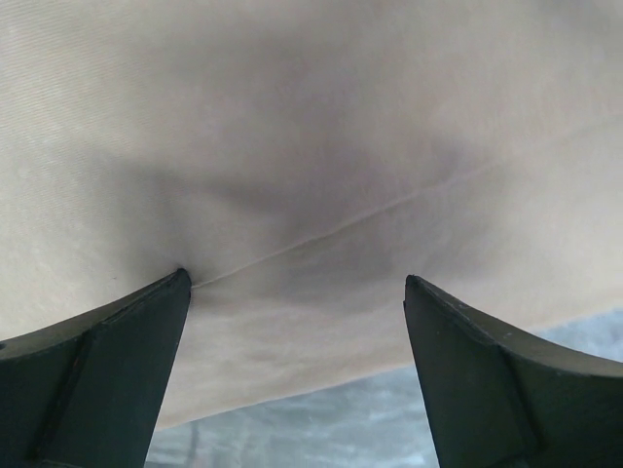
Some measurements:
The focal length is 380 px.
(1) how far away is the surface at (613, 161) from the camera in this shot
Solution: 14.6 cm
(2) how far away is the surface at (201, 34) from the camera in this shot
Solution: 10.5 cm
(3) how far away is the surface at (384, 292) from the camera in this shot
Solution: 17.3 cm
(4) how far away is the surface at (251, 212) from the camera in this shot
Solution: 14.0 cm
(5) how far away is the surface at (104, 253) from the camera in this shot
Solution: 14.3 cm
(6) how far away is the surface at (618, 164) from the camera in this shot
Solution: 14.7 cm
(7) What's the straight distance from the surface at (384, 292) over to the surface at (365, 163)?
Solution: 6.5 cm
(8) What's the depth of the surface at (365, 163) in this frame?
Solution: 13.5 cm
